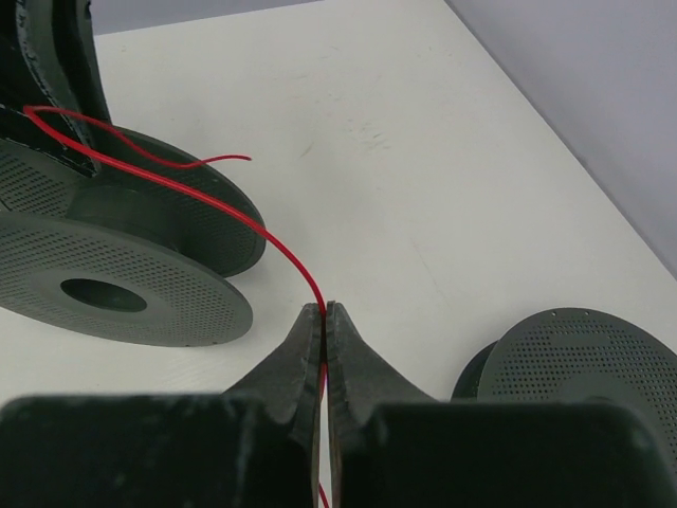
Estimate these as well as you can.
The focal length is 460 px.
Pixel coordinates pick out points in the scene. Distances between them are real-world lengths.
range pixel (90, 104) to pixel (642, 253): 54.1 centimetres
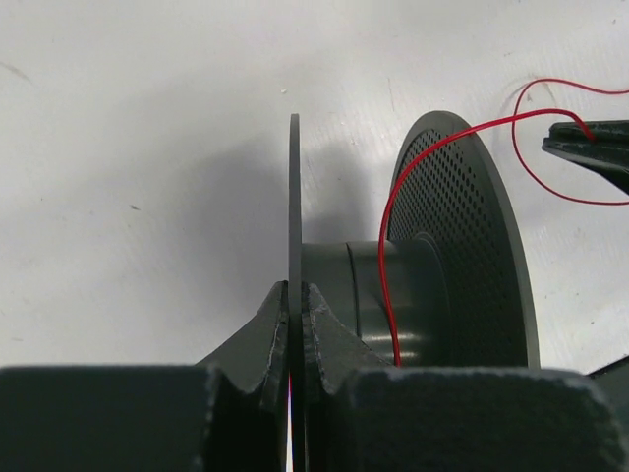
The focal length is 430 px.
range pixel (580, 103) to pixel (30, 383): 39.3 centimetres
